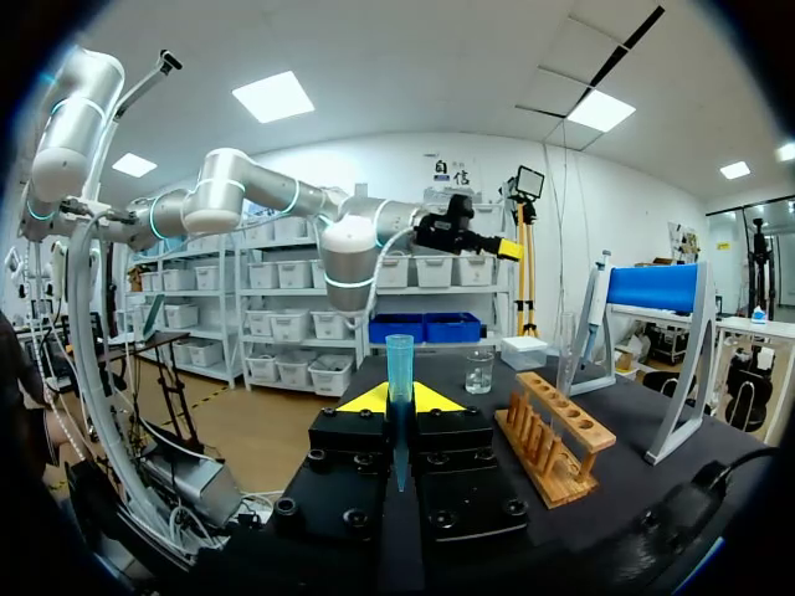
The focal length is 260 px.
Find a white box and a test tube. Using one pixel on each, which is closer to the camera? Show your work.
White box: at (435, 270), depth: about 189.1 cm
Test tube: at (401, 378), depth: about 12.7 cm
Depths: 12.7 < 189.1
Closer: test tube
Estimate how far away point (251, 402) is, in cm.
181.2
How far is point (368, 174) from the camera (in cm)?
252.2
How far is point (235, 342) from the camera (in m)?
2.265
